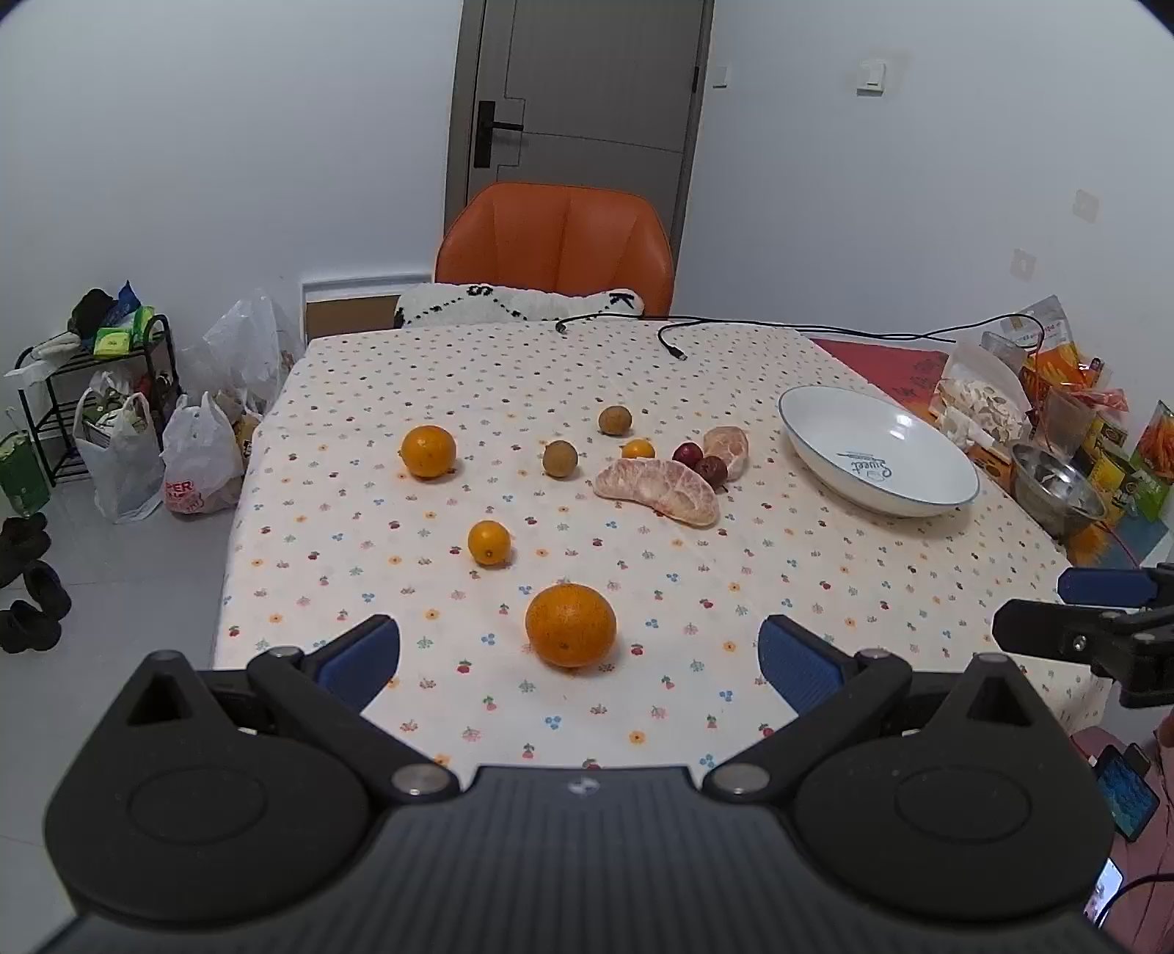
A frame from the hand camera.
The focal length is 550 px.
[request] In the camera view, which way is the plate at (878, 455) from the peeled citrus segment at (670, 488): left or right?
[reply] right
[request] Does the small orange fruit at (569, 617) measure over 0.7 inches across? (Y/N)
[reply] Y
[request] Compared with the plate at (878, 455), which side is the small orange fruit at (569, 617) on in the image, left or right?
[reply] left
[request] With respect to the picture, does the plate at (878, 455) head down or up to reach the small orange fruit at (569, 617)?
[reply] down
